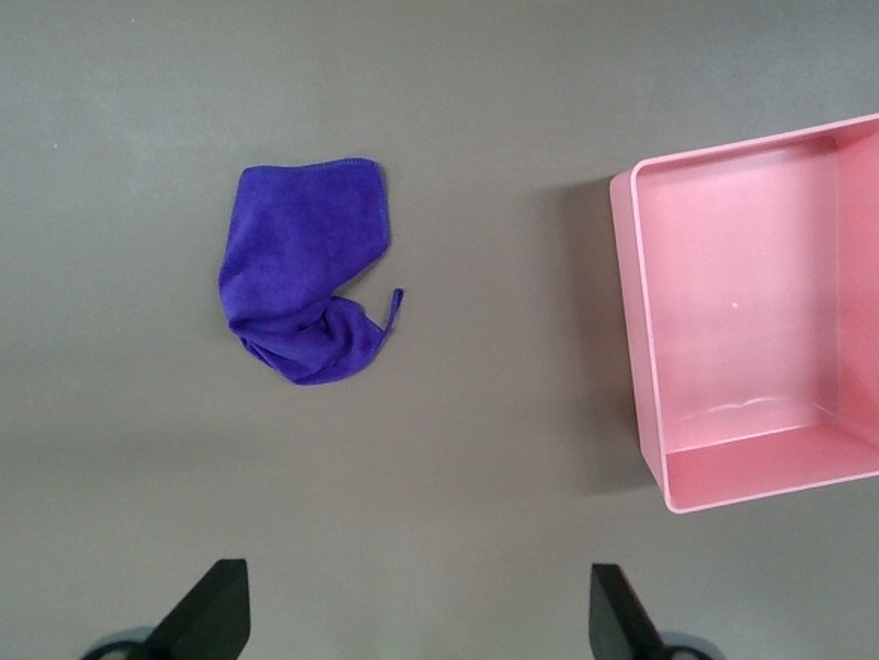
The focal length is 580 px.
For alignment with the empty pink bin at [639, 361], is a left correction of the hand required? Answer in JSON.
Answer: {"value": false}
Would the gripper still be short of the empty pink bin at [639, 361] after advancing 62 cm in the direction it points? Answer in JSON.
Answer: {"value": false}
